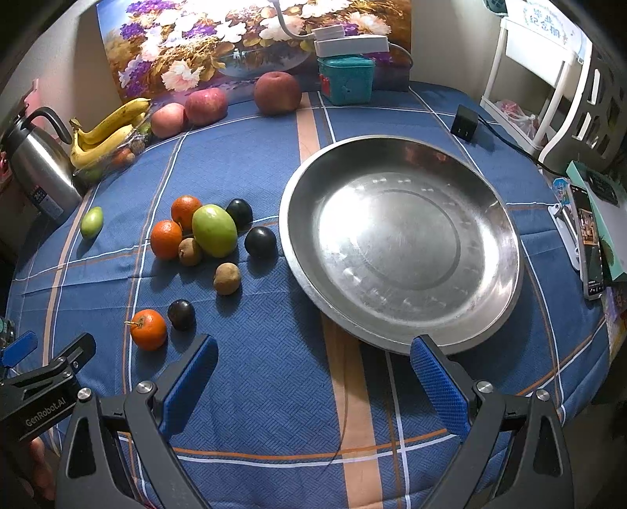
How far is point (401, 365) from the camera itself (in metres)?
0.167

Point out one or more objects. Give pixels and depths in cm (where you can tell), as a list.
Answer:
- black charger (464, 123): 26.7 cm
- phone (588, 243)
- big steel plate (399, 243): 21.5 cm

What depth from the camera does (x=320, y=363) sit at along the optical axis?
173mm

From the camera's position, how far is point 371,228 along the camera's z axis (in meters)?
0.224

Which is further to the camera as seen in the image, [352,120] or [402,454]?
[352,120]

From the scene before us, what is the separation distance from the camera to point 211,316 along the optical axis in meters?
0.194

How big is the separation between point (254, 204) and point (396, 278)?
0.160 metres

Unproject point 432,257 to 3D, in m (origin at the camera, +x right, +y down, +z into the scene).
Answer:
(0.113, -0.011, 0.207)

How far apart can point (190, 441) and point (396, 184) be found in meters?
0.327

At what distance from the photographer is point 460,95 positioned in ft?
1.254

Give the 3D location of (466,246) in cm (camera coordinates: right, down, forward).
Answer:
(15.7, -2.4, 20.8)

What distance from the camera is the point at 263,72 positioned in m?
0.326

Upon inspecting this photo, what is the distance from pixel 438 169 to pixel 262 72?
354mm

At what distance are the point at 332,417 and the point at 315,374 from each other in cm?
3.6

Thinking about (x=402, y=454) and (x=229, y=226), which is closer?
(x=402, y=454)

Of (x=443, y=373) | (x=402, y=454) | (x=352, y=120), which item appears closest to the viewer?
(x=443, y=373)

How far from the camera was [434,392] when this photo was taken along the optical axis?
0.080 m

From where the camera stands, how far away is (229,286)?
19.1cm
